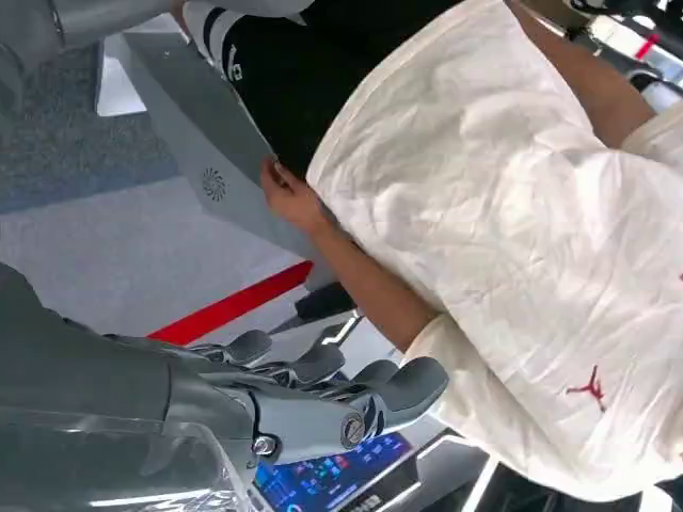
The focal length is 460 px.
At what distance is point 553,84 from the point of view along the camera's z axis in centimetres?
63.7

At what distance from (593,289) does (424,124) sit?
296 millimetres

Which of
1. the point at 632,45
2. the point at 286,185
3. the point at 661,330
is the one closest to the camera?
the point at 661,330

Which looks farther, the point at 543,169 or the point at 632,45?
the point at 632,45

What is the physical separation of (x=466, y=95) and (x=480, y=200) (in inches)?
5.46

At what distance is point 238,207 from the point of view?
3.870 ft

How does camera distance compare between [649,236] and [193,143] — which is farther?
[193,143]

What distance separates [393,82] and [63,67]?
3.464ft

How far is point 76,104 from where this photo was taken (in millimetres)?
1328

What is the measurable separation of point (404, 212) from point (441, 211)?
5.2 cm

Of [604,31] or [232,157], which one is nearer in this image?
[232,157]

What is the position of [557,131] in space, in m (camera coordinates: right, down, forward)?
(0.270, -0.156, 0.600)

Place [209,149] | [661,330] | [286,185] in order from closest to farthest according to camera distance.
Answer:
[661,330], [286,185], [209,149]

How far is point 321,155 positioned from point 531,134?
0.29m

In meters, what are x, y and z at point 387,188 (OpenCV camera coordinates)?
(0.063, -0.095, 0.654)

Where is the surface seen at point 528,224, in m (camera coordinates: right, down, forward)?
(0.230, -0.039, 0.589)

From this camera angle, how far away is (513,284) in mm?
606

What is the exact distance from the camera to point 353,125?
0.67 metres

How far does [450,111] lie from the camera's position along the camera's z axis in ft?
2.01

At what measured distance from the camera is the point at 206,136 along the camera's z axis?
3.817 feet

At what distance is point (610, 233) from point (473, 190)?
16.9cm

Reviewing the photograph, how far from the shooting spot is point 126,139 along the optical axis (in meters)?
1.58

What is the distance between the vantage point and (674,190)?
58.1 centimetres
